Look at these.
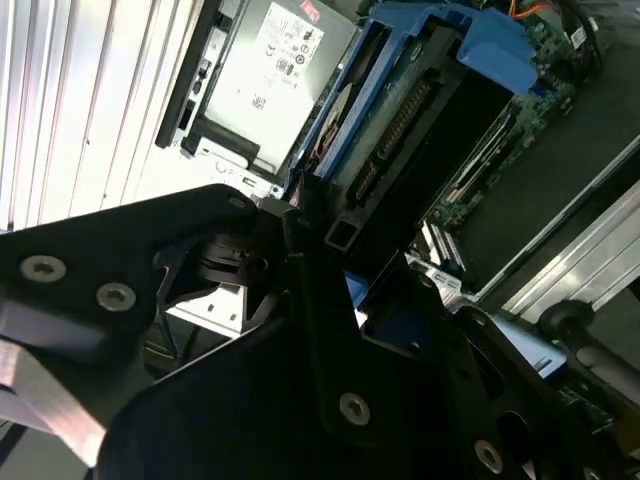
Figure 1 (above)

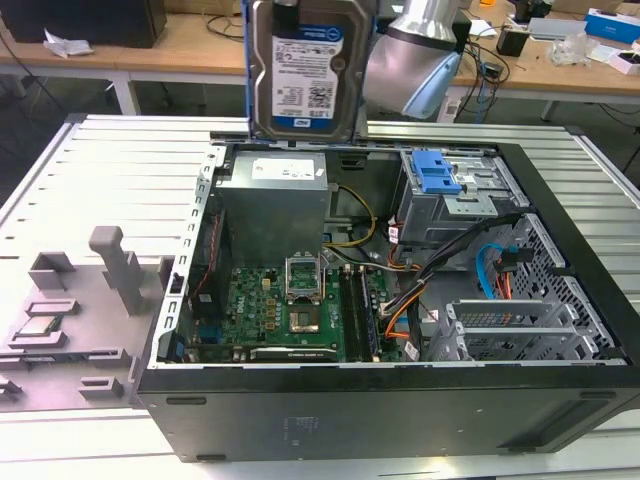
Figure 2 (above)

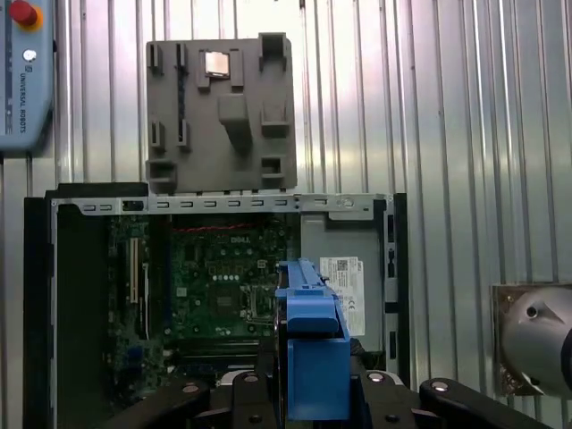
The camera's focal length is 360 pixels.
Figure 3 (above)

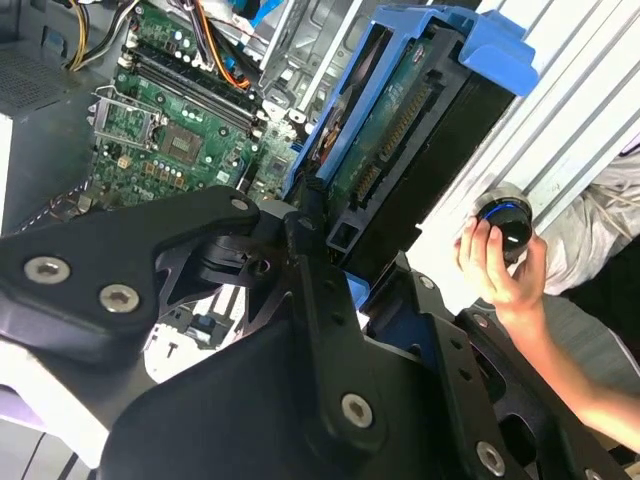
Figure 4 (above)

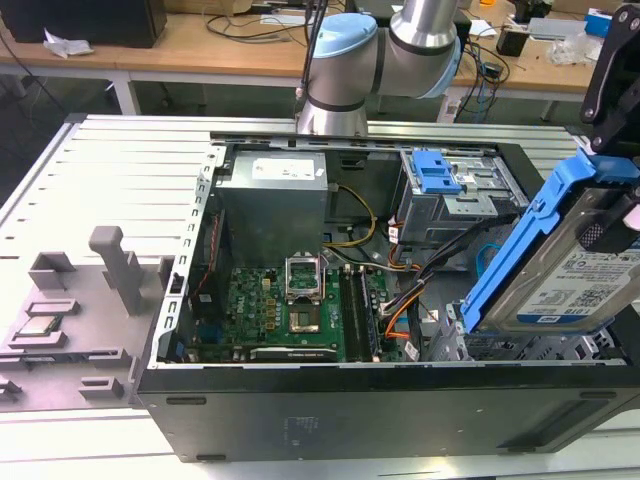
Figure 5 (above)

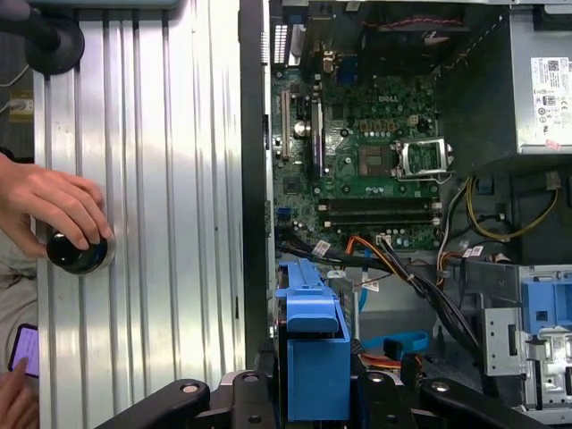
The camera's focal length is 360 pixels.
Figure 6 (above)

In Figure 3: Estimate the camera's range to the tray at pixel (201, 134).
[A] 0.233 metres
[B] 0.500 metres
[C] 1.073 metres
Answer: B
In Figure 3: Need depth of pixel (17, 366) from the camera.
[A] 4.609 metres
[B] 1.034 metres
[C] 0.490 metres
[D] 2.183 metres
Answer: C
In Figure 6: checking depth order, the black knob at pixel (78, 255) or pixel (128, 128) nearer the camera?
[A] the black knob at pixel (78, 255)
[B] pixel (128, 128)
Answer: A
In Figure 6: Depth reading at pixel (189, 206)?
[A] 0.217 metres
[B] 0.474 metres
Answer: B
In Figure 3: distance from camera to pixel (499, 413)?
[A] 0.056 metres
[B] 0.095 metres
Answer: B
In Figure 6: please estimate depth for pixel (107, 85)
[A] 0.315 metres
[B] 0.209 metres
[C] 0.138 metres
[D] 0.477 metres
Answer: D
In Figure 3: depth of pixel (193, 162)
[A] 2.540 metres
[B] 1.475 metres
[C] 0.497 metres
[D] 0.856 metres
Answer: C
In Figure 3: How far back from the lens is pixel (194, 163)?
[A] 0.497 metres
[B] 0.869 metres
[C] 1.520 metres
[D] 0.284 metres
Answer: A
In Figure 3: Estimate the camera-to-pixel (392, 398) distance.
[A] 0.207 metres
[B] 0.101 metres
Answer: B
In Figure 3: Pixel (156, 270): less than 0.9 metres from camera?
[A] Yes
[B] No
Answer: A
